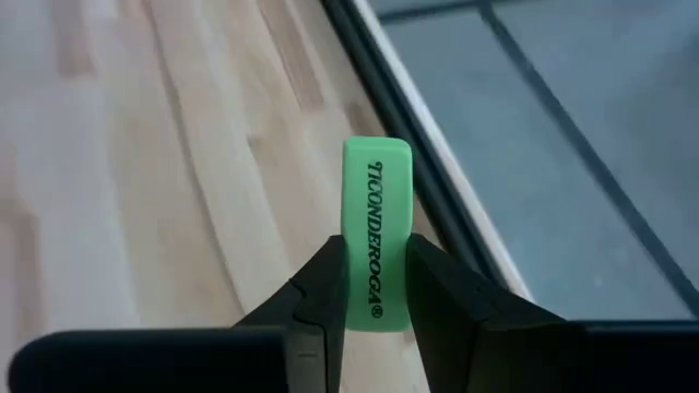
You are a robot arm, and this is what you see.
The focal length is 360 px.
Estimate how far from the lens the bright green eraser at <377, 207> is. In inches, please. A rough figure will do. Approximately 4 in.
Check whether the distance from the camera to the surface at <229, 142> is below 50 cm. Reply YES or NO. YES
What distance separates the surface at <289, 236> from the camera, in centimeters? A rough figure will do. 23 cm.
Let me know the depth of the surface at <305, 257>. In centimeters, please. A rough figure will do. Looks like 22 cm.
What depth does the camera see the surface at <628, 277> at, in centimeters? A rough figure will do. Maybe 118 cm.
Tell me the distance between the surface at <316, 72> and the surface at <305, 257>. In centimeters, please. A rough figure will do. Roughly 15 cm in a straight line.
